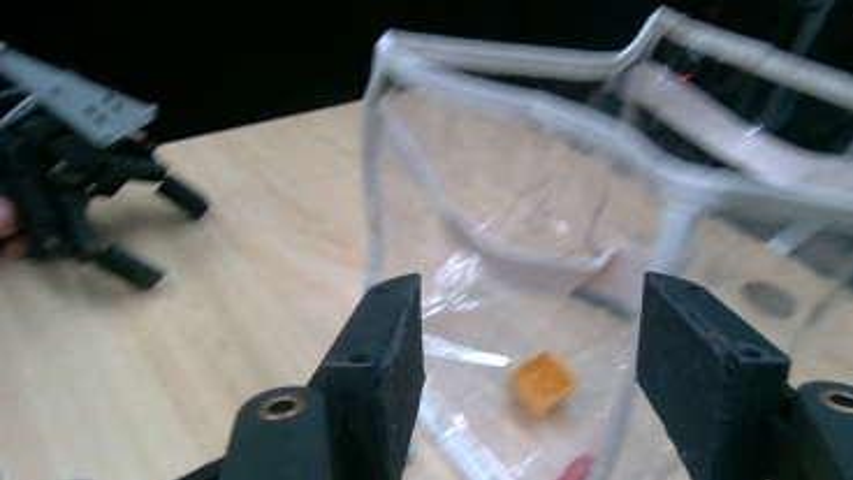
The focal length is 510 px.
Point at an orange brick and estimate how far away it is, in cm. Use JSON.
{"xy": [545, 381], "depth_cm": 33.0}
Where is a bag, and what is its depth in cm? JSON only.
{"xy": [499, 54], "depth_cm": 25.7}
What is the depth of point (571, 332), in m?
0.40
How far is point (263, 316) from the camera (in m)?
0.37
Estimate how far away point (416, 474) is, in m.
0.29
